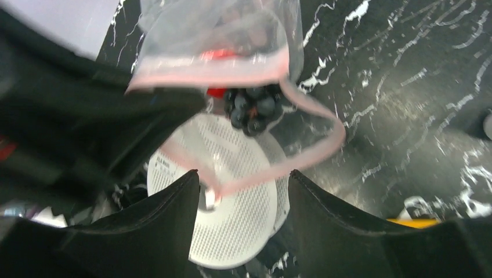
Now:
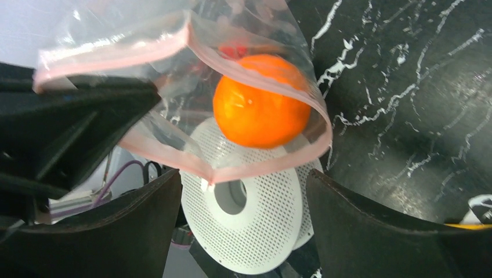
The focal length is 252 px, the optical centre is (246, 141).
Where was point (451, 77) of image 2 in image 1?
[401, 103]
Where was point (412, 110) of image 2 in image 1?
[370, 126]
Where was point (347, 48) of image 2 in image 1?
[321, 66]
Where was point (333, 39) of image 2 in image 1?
[309, 56]
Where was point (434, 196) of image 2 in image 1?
[380, 196]
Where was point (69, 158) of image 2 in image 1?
moved
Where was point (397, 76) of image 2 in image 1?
[360, 96]
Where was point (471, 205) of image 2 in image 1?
[406, 205]
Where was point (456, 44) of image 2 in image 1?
[407, 77]
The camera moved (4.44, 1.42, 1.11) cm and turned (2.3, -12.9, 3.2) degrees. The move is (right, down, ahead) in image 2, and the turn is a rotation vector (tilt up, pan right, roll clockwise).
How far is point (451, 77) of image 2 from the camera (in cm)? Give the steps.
Same point in image 1: (401, 103)
Lens distortion: small
Corrected for the turn = (401, 103) rotated by (-2.3, 12.9, -3.2) degrees = (489, 95)
Shift in x = 489 − 451 = 38 px
Pixels from centre = 489 − 246 = 243 px
Depth = (focal length × move right − pixels from centre × move ahead) / shift = (252 × 4.44 − 243 × 1.11) / 38 = (1118.88 − 269.73) / 38 = 849.15 / 38 = 22.3 cm
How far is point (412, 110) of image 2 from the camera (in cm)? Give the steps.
Same point in image 1: (370, 126)
Lens distortion: small
Corrected for the turn = (370, 126) rotated by (-2.3, 12.9, -3.2) degrees = (449, 125)
Shift in x = 449 − 412 = 37 px
Pixels from centre = 449 − 246 = 203 px
Depth = (focal length × move right − pixels from centre × move ahead) / shift = (252 × 4.44 − 203 × 1.11) / 37 = (1118.88 − 225.33) / 37 = 893.55 / 37 = 24.1 cm
